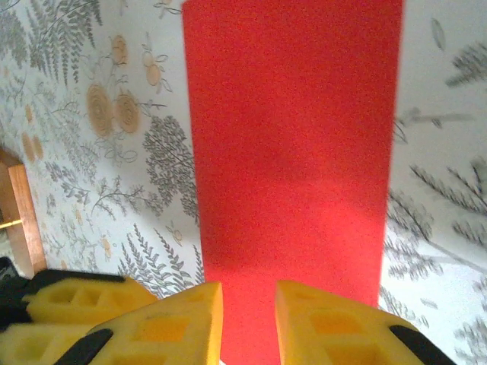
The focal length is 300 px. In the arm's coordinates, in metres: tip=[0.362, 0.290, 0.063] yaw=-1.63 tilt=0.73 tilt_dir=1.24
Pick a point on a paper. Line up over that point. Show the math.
Paper: pixel (293, 136)
Spot straight below the gripper: (321, 241)
Offset right in the image ~ -0.014 m
Offset up in the image ~ 0.045 m
Image right, in the arm's axes = (cos(yaw), sin(yaw)) = (cos(-1.63), sin(-1.63)) = (-0.059, -0.998)
Image up, in the arm's axes = (-sin(yaw), cos(yaw)) = (0.998, -0.059)
Move = offset right * image right + offset up * image up = -0.014 * (-0.059, -0.998) + 0.045 * (0.998, -0.059) = (0.046, 0.011) m
Goal = tip + move = (0.362, 0.290) + (0.046, 0.011) = (0.408, 0.301) m
Length of the move = sqrt(0.046**2 + 0.011**2) = 0.047 m
Lined up before moving (within 0.02 m)? 0.047 >= 0.02, so no
